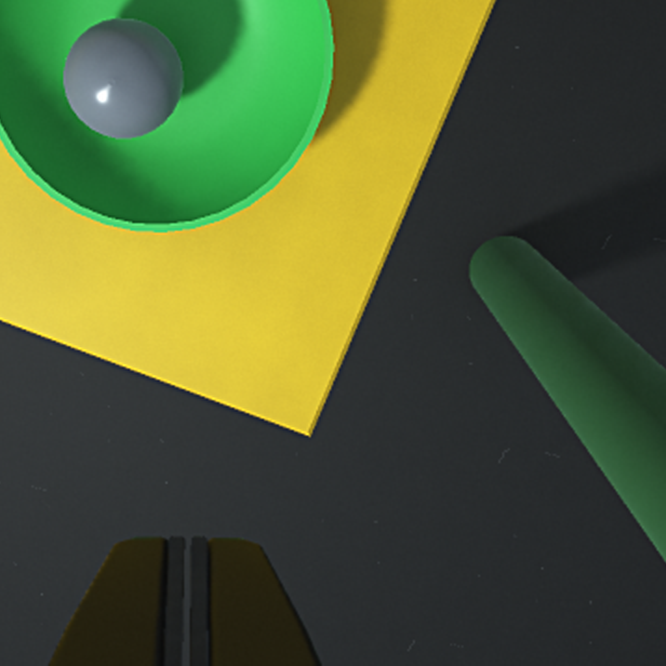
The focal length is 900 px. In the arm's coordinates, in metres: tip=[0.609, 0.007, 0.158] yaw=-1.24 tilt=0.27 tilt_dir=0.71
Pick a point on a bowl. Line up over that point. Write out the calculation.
Bowl: pixel (209, 8)
Going straight down, the gripper lands at: (257, 193)
Offset right in the image ≈ -0.021 m
Offset up in the image ≈ 0.065 m
Image right, in the arm's axes = (cos(yaw), sin(yaw)) = (cos(-1.24), sin(-1.24)) = (0.325, -0.946)
Image up, in the arm's axes = (-sin(yaw), cos(yaw)) = (0.946, 0.325)
Move = offset right × image right + offset up × image up = -0.021 × (0.325, -0.946) + 0.065 × (0.946, 0.325) = (0.055, 0.041) m
Goal = tip + move = (0.609, 0.007) + (0.055, 0.041) = (0.664, 0.048) m
Distance to move = √(0.055² + 0.041²) = 0.069 m
Already lined up (within 0.02 m)? 0.069 ≥ 0.02, so no
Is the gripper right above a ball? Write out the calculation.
Ball: pixel (123, 79)
Going straight down, the gripper lands at: (257, 193)
Offset right in the image ≈ -0.045 m
Offset up in the image ≈ 0.041 m
Image right, in the arm's axes = (cos(yaw), sin(yaw)) = (cos(-1.24), sin(-1.24)) = (0.325, -0.946)
Image up, in the arm's axes = (-sin(yaw), cos(yaw)) = (0.946, 0.325)
Move = offset right × image right + offset up × image up = -0.045 × (0.325, -0.946) + 0.041 × (0.946, 0.325) = (0.024, 0.056) m
Goal = tip + move = (0.609, 0.007) + (0.024, 0.056) = (0.633, 0.063) m
Distance to move = √(0.024² + 0.056²) = 0.061 m
Lined up (within 0.02 m)? 0.061 ≥ 0.02, so no
